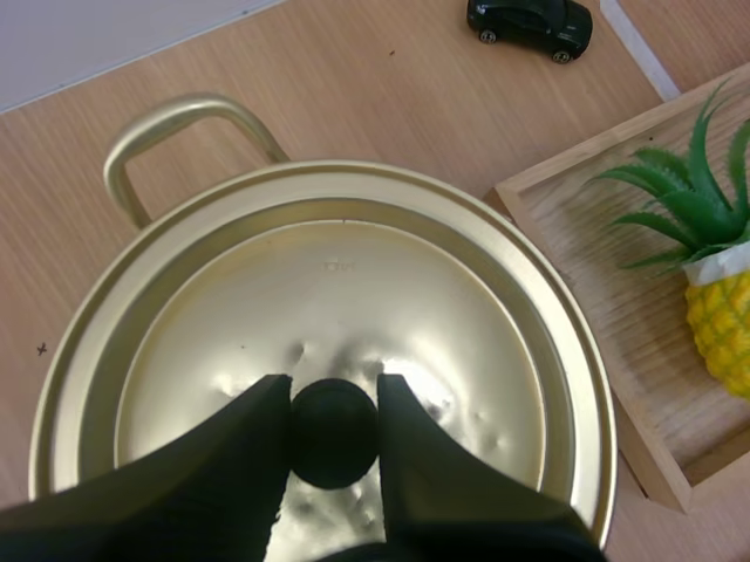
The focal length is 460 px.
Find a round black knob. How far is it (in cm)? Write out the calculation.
Location: (334, 434)
Opposite edges: (330, 378), (335, 488)
Apparent size = √((335 - 330)² + (488 - 378)²) = 110 px
Physical size ≈ 2.7 cm
Distance from the camera = focal length · physical size / apparent size = 460 · 2.7 / 110 = 11.3 cm
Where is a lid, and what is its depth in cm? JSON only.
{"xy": [350, 281], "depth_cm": 15.0}
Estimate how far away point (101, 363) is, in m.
0.14
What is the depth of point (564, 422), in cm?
14.4
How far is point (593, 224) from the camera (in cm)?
22.7
